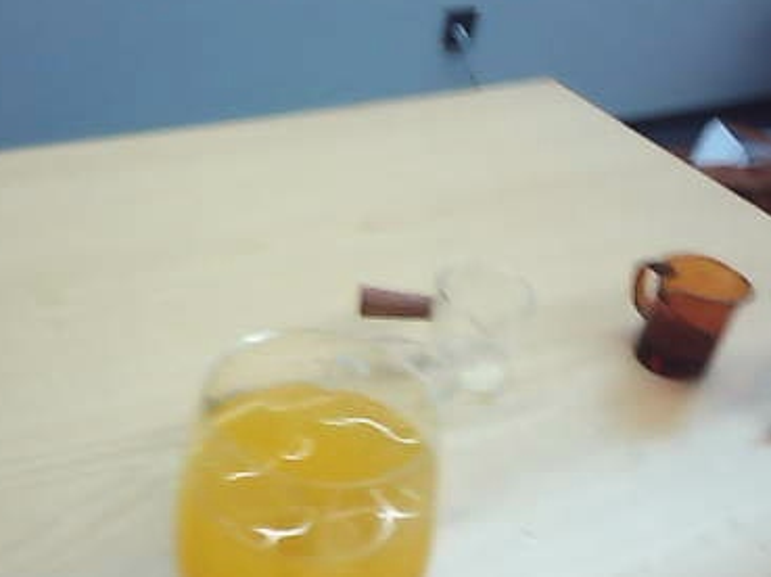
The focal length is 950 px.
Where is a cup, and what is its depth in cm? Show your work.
Pixel: (686, 295)
Opposite edges: (692, 256), (692, 377)
Size in pixels = 377 - 256 = 121 px
Actual size ~ 8.0 cm
Distance = focal length * actual size / size in pixels = 950 * 8.0 / 121 = 62.8 cm
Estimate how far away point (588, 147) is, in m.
0.882
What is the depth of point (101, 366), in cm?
56.5
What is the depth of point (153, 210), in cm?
71.1
